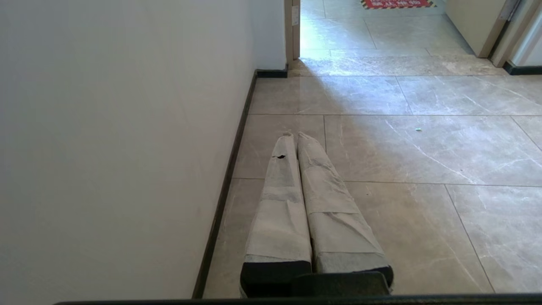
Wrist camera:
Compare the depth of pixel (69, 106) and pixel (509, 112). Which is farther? pixel (509, 112)
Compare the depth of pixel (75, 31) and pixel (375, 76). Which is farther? pixel (375, 76)
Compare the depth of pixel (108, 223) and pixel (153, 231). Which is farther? pixel (153, 231)
